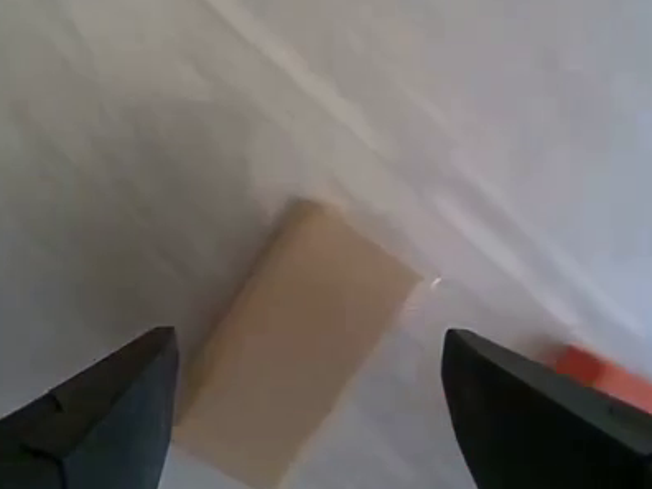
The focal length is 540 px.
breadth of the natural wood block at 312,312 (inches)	1.3
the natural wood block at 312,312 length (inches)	2.4
